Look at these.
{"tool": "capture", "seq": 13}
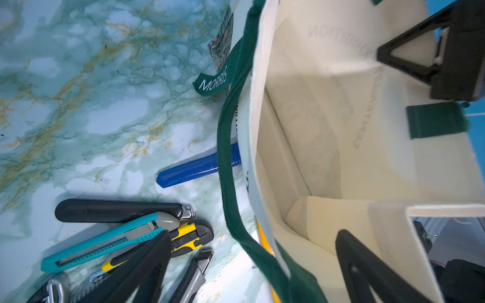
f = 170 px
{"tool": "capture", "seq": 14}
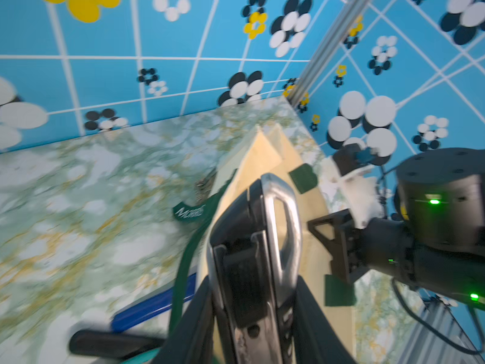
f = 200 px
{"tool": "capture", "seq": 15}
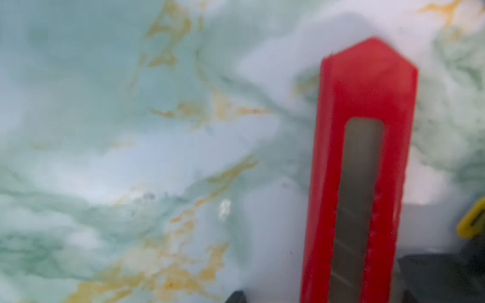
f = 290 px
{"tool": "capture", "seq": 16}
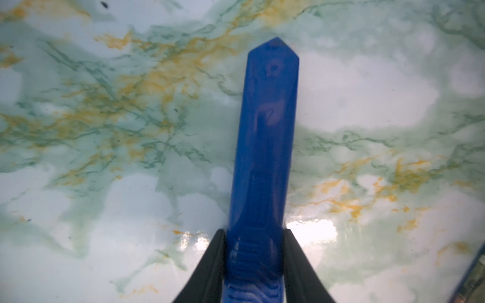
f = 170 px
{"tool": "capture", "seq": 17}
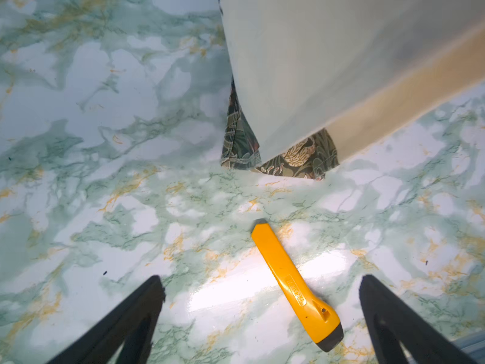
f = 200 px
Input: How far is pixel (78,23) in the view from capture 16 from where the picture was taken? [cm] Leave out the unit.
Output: 7.5
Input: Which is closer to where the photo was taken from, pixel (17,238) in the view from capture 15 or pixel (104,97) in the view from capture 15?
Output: pixel (104,97) in the view from capture 15
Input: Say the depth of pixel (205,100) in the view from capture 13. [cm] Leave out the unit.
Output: 29.0
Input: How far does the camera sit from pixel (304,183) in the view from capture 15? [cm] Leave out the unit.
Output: 8.4
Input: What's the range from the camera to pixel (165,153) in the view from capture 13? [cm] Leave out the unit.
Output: 27.3
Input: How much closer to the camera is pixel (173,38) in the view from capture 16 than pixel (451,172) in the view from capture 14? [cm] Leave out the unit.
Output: 6.7
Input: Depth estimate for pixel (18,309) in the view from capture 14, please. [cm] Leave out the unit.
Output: 30.2
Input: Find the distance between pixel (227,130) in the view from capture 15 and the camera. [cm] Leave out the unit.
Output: 8.6
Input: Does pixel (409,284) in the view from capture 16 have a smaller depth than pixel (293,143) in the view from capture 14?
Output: yes
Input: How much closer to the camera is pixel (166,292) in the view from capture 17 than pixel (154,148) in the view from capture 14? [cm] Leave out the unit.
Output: 21.7
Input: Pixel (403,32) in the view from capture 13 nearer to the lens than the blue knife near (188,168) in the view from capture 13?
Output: yes
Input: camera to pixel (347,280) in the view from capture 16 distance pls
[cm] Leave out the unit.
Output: 10.5
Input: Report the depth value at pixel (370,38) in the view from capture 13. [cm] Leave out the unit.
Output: 19.4
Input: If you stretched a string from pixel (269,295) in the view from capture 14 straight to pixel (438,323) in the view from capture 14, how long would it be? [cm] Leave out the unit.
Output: 75.1
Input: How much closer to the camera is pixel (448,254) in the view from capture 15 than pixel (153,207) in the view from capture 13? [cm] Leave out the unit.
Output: 17.7
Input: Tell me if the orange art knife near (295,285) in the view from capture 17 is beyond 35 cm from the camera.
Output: no
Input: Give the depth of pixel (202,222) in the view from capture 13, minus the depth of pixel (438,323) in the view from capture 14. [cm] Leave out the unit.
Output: -26.7
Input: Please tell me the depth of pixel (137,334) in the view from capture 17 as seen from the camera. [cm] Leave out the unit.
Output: 8.8
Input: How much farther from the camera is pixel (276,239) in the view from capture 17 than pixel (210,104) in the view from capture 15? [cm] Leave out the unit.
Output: 15.2
